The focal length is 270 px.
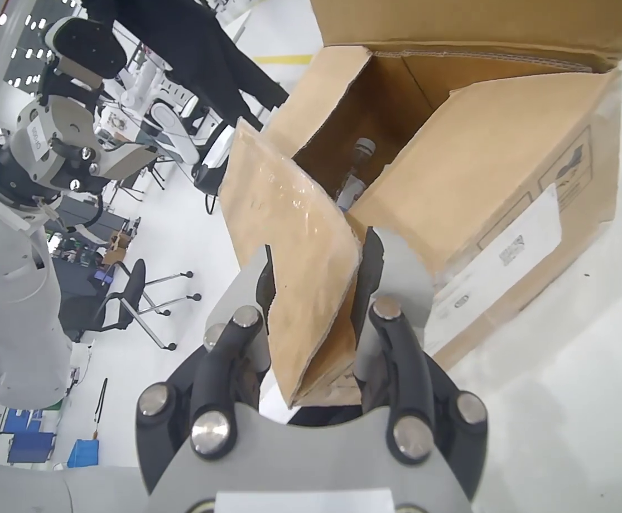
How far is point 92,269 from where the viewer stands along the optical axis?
4.438m

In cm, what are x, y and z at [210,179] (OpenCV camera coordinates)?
(-83.7, -61.3, 215.7)

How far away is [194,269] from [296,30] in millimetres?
2731

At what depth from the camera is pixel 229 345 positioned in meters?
0.077

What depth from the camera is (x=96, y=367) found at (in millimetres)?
3456

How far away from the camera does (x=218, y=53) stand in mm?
1261

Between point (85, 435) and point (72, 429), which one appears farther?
point (72, 429)

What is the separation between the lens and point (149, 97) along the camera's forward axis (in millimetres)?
1798

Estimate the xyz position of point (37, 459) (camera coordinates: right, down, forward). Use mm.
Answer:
(-3557, 2639, 3148)

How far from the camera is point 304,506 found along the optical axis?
0.047 m

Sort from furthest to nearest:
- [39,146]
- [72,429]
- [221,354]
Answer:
1. [72,429]
2. [39,146]
3. [221,354]

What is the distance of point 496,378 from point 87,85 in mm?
445

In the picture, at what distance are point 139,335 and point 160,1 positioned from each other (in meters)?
2.890

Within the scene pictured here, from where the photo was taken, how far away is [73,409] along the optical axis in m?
3.417

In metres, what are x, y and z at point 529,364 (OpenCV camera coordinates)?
(0.176, 0.088, 0.203)

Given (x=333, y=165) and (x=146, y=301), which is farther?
(x=146, y=301)

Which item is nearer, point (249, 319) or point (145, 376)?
point (249, 319)

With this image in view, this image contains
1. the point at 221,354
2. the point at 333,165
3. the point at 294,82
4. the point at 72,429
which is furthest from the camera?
the point at 72,429

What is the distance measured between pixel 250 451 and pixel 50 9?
7.653 m

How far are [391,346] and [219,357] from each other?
0.156 feet

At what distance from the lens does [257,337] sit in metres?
0.082

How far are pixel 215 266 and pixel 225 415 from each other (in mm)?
2229

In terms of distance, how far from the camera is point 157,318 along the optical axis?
8.499ft
